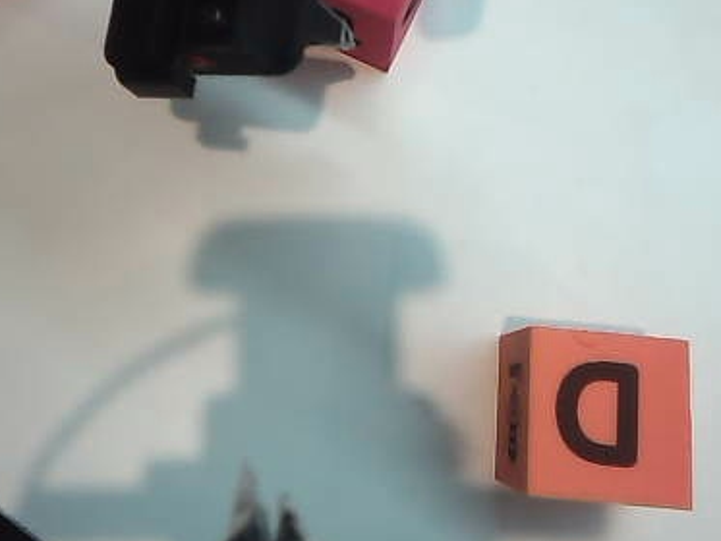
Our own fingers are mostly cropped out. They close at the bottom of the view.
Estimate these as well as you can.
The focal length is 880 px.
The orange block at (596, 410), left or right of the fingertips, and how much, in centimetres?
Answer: right: 8.1
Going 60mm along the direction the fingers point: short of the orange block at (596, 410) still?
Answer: Yes.
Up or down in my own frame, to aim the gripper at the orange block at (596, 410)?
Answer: down
